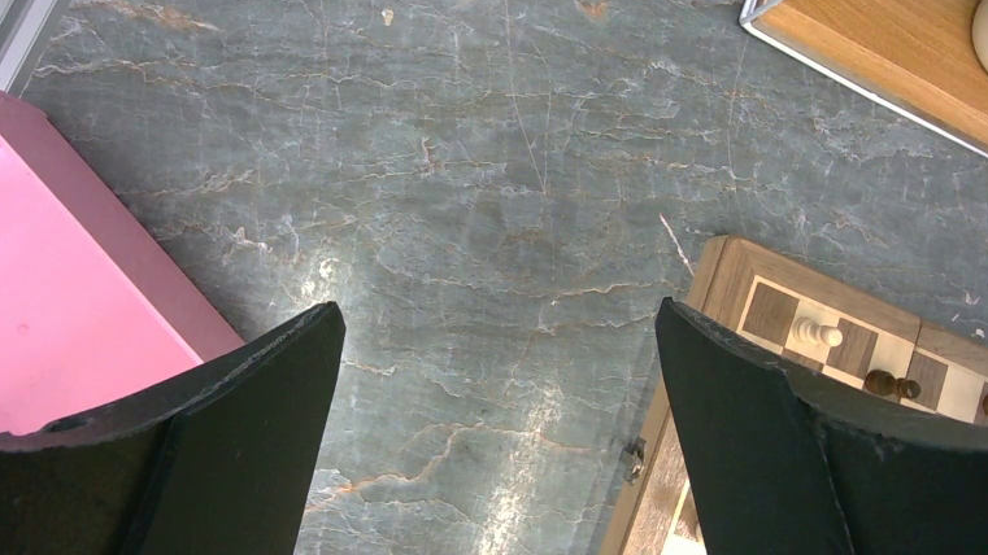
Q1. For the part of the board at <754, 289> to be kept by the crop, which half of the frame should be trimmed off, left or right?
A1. Left

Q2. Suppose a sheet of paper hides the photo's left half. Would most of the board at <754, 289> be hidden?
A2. No

